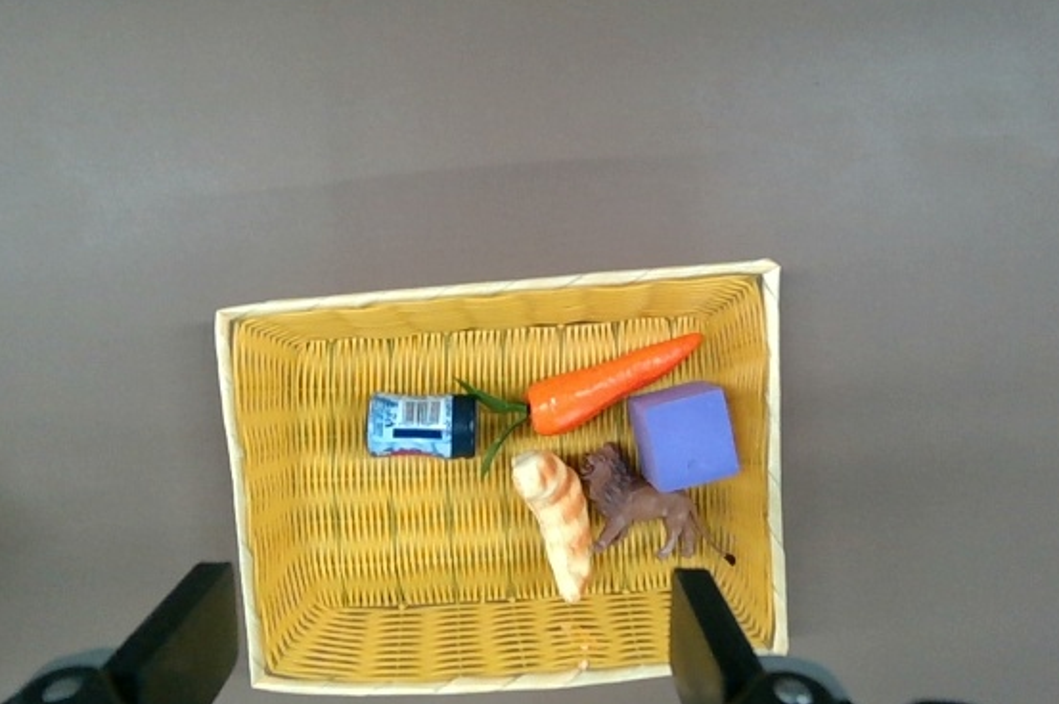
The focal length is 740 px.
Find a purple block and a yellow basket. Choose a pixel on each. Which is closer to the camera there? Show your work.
Purple block: at (682, 425), depth ~ 50.8 cm
Yellow basket: at (397, 578), depth ~ 57.2 cm
Depths: 50.8 < 57.2
Answer: purple block
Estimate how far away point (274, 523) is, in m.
0.545
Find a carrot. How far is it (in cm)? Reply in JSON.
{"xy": [567, 398], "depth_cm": 53.4}
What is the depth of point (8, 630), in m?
0.580
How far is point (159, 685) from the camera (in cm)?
11.6
